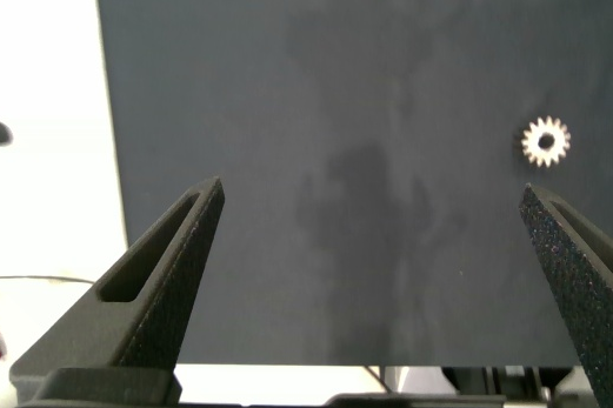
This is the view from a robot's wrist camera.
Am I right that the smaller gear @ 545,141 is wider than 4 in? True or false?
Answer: False
